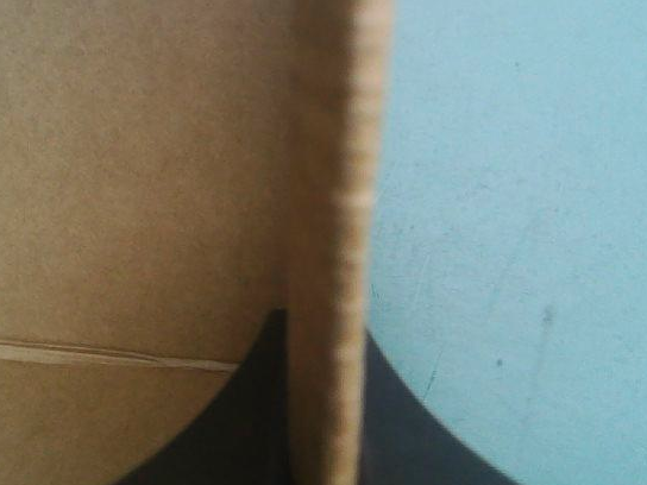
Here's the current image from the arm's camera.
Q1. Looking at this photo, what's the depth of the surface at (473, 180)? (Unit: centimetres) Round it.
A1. That's 34 centimetres.

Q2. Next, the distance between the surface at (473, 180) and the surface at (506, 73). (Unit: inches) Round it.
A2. About 3 inches.

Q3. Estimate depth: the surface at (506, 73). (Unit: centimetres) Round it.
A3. That's 34 centimetres.

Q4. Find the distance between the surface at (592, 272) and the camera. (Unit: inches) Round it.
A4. It's about 13 inches away.

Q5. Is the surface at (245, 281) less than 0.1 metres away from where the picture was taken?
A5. No

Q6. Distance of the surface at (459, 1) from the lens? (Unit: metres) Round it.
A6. Somewhere near 0.35 metres.

